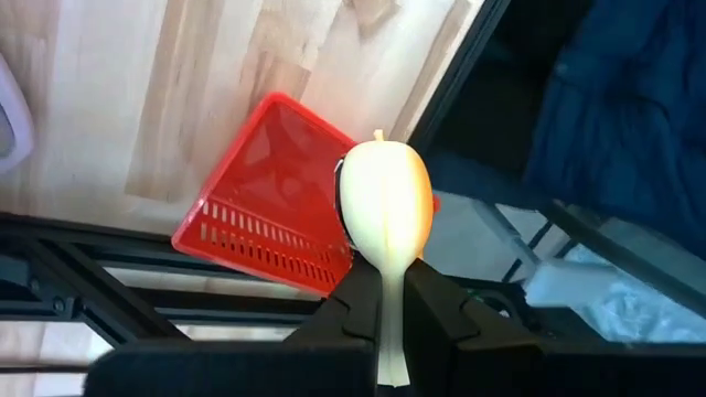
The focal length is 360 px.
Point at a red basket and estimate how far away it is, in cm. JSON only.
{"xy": [260, 226], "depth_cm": 26.8}
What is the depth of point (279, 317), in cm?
32.8
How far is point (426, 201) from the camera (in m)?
0.100
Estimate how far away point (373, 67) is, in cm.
25.2
